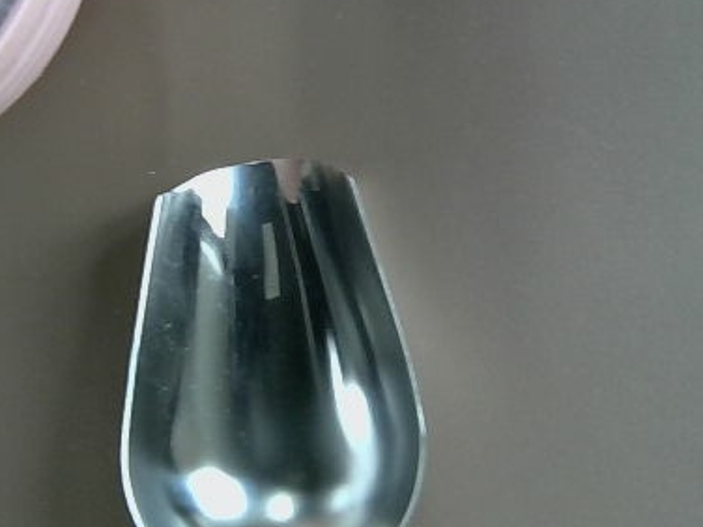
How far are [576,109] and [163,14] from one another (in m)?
0.151

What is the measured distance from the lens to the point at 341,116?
1.016 ft

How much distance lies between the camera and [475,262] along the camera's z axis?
1.023 ft

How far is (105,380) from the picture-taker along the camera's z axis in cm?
30.3

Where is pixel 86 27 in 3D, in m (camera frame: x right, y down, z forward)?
(-0.096, -0.087, 0.306)

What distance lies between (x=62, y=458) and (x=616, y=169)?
0.726ft

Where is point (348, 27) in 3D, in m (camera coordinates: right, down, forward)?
(-0.001, -0.085, 0.309)

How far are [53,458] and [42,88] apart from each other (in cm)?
13.4

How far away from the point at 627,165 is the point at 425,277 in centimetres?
8.0

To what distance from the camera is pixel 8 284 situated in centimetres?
30.3

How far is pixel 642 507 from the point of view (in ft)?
1.033

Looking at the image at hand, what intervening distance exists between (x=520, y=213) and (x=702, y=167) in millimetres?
64

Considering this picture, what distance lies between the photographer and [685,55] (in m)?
0.312

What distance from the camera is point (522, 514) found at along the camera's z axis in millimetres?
314

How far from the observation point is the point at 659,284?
31.4cm

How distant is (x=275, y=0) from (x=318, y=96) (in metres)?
0.038

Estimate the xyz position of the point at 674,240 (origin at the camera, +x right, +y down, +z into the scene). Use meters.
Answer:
(0.111, -0.008, 0.313)

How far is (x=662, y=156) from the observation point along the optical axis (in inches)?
12.31
